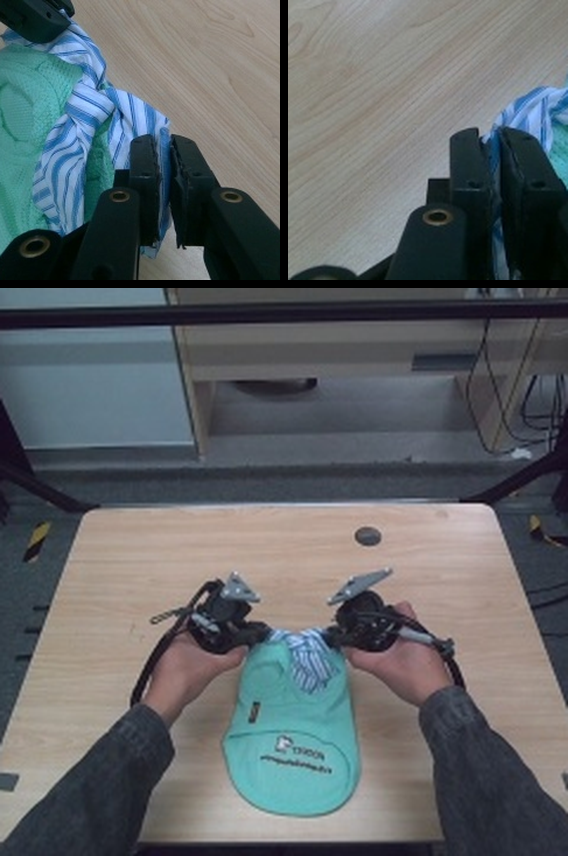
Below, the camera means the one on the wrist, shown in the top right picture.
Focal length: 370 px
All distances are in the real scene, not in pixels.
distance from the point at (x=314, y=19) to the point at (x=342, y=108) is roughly 2.6 inches
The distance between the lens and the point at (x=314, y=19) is 8.7 inches.
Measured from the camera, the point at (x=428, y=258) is 2.4 inches away.
